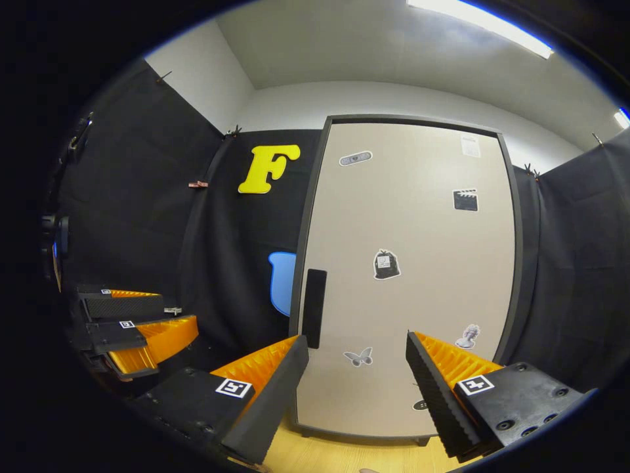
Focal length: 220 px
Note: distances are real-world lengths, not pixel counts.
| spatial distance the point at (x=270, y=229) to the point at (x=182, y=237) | 46.5cm |
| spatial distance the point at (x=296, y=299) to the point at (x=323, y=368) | 14.8cm |
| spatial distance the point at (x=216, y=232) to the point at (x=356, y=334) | 82.5cm |
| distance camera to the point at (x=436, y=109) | 102.0cm |
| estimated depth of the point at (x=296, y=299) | 33.9cm |
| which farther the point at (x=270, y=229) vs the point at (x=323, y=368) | The point at (x=270, y=229) |
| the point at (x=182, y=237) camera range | 87.8cm |
